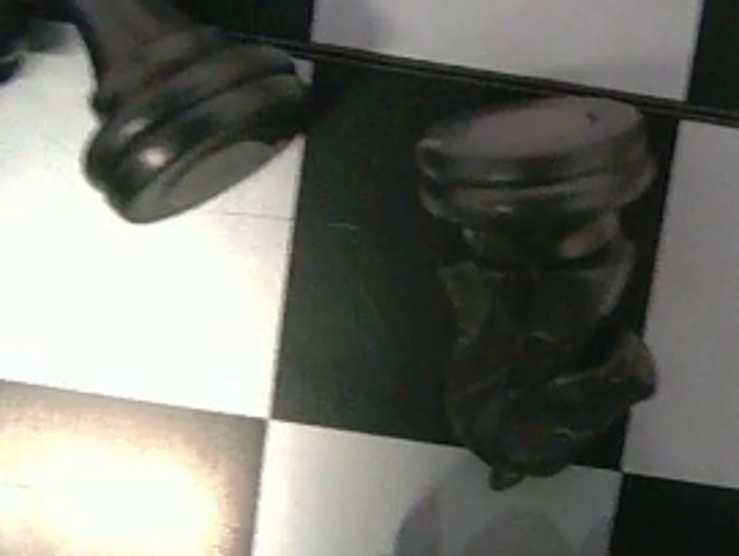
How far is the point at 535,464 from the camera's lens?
8.8cm

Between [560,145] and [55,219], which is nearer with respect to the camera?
[560,145]

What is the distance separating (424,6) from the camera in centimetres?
8.9

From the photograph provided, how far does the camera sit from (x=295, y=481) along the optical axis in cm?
9.8

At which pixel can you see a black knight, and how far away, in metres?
(541, 292), 0.080 metres

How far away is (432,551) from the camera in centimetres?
9.7

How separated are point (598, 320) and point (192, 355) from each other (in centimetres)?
3.6

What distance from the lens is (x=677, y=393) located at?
91mm

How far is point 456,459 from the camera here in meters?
0.095

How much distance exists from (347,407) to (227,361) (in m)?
0.011

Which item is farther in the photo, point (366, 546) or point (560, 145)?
point (366, 546)

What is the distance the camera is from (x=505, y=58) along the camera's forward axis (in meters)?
0.089

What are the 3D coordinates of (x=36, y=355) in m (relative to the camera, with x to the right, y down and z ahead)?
(-0.028, 0.007, 0.100)

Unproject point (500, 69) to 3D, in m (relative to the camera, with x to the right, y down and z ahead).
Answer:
(0.011, -0.018, 0.089)

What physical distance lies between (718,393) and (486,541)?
25mm

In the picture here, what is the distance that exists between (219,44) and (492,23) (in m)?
0.023

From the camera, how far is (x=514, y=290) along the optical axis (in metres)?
0.081
